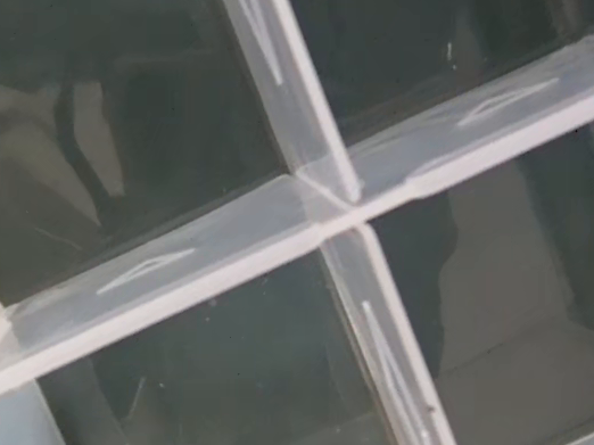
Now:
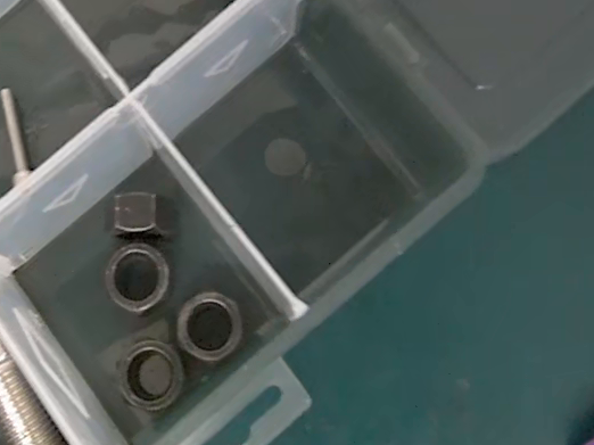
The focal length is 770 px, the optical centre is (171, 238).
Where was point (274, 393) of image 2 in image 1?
out of view
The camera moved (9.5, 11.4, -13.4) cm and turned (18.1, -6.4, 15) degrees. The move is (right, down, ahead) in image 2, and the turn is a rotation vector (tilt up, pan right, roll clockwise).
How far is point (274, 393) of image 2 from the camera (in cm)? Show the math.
In image 1: out of view, so can't triangulate
Estimated depth ≈ 21.5 cm
